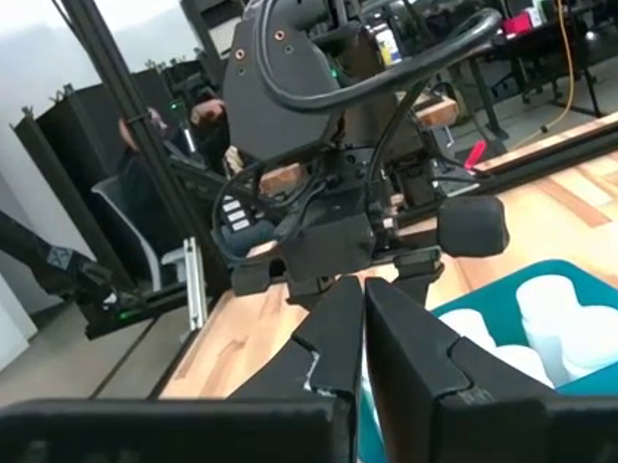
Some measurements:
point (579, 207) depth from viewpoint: 55.6 cm.
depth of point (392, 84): 18.4 cm.
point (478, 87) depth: 380.0 cm.
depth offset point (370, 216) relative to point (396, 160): -44.8 cm.
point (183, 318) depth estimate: 78.9 cm.
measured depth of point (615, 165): 61.9 cm.
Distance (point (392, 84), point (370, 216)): 9.4 cm.
